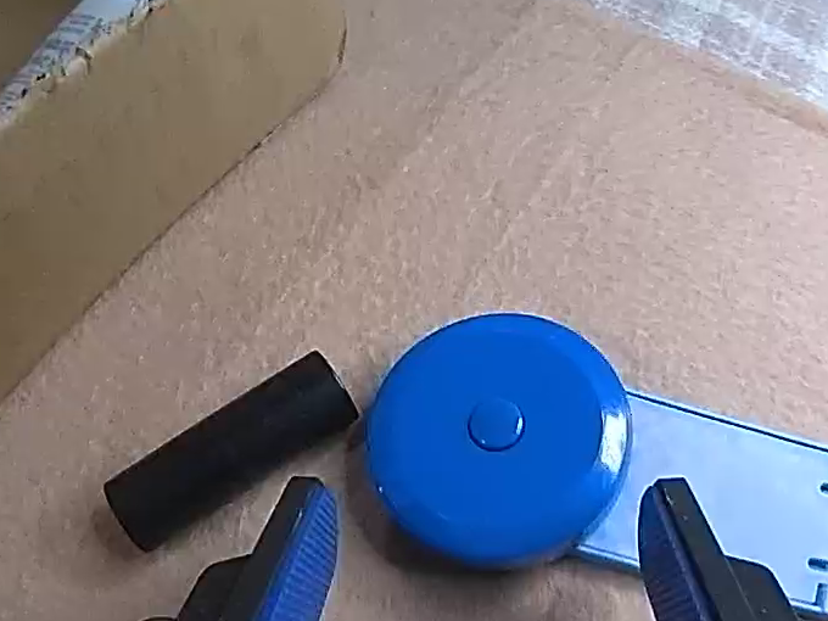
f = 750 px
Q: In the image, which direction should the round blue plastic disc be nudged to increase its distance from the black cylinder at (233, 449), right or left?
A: right
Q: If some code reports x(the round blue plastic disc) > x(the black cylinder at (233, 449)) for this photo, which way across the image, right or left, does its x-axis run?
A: right
